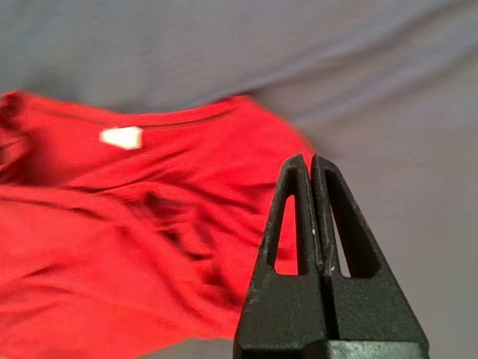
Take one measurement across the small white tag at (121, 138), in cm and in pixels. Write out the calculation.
Actual size ≈ 3.4 cm
Opposite edges: (99, 138), (141, 138)
Apparent size = 141 - 99 = 42 px
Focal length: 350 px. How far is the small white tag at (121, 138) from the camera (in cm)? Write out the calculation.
Depth = focal length * actual size / apparent size = 350 * 3.4 / 42 = 28.3 cm
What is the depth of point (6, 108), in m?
0.278
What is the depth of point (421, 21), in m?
0.284
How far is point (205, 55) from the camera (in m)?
0.279
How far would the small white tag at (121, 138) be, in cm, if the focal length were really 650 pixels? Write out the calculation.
Depth = focal length * actual size / apparent size = 650 * 3.4 / 42 = 52.6 cm
